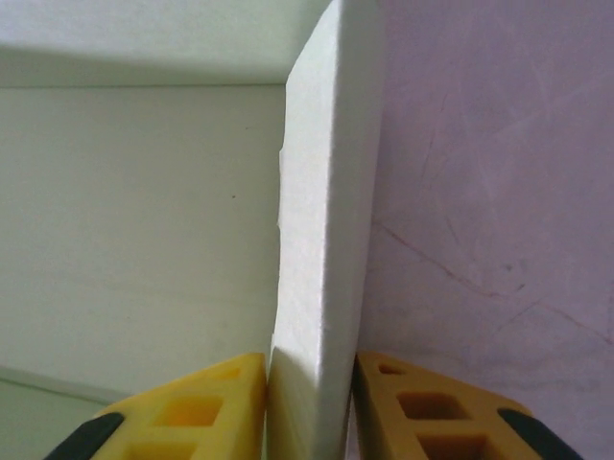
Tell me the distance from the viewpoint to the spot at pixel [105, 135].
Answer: 116mm
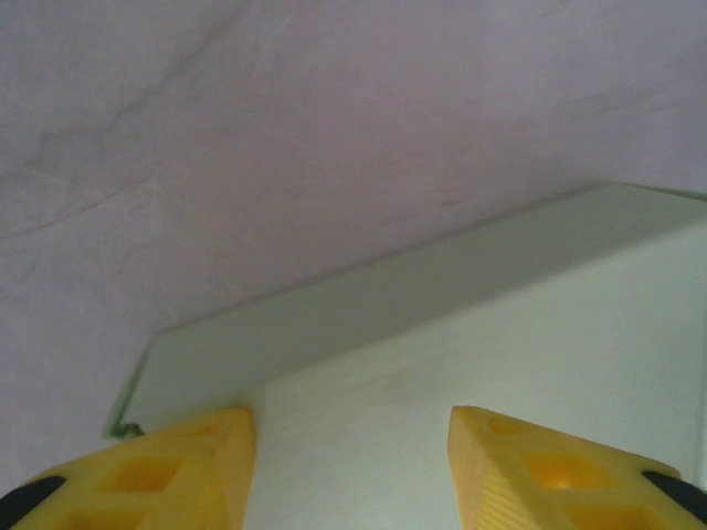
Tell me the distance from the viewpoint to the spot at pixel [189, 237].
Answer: 117mm
